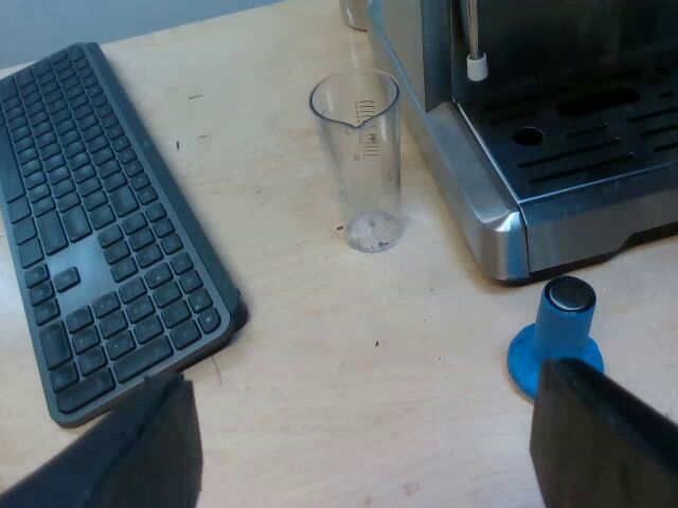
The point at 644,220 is 3.3 cm above the work surface.
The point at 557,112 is 5.6 cm above the work surface.
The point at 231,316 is 1.7 cm above the work surface.
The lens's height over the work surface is 32.8 cm.
